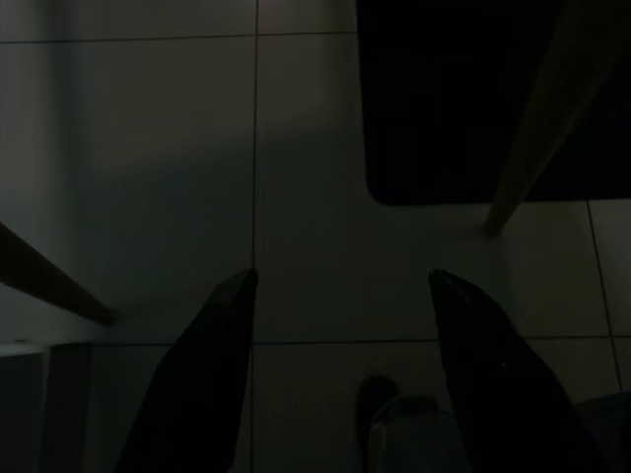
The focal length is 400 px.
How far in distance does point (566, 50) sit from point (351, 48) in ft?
1.929

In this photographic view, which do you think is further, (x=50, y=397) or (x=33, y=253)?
(x=50, y=397)

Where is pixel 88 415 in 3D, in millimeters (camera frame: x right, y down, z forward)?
(-392, 305, 673)

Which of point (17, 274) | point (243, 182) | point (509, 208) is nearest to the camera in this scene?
point (17, 274)

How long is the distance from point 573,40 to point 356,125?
50.9 centimetres

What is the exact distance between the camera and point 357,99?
0.793 m

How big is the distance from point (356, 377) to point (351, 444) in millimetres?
106

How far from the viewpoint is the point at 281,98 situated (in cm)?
79.6

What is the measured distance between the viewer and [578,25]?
0.911ft

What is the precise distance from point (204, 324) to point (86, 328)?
2.446ft

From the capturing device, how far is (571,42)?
0.958 ft

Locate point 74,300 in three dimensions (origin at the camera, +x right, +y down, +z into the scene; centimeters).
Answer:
(-34.2, 8.7, 55.4)

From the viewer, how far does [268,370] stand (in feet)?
2.224

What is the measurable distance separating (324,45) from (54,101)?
0.581 m

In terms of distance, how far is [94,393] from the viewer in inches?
26.73

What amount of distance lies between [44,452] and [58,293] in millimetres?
269

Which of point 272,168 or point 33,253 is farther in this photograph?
point 272,168

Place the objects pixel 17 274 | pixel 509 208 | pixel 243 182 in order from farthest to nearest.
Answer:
1. pixel 243 182
2. pixel 509 208
3. pixel 17 274

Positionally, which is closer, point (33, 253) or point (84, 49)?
point (33, 253)

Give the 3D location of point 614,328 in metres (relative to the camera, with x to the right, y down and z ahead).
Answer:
(0.521, 0.157, 0.683)

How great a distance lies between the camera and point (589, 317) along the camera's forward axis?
27.06 inches

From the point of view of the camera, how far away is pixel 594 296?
69.5cm

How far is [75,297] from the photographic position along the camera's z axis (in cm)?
55.4
